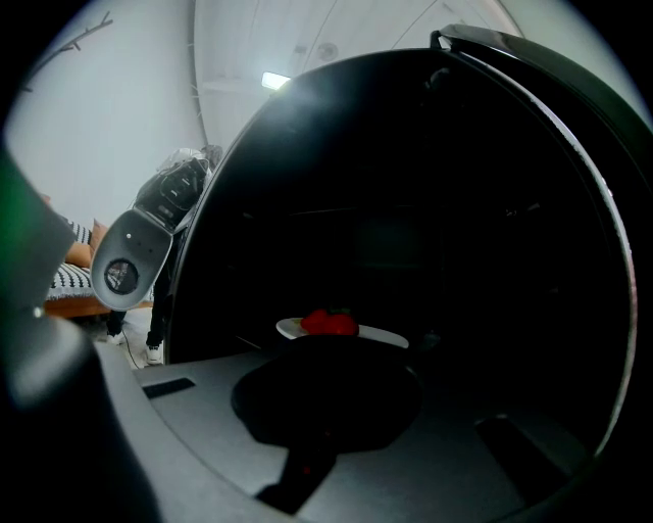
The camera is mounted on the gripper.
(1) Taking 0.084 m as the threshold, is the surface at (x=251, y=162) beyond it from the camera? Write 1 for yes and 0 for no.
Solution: 1
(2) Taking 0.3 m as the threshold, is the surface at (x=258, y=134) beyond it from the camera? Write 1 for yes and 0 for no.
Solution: 0
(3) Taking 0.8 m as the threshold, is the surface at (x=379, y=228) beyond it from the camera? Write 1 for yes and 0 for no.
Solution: 0
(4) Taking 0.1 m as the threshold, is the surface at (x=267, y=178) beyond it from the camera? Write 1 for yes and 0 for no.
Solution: 1
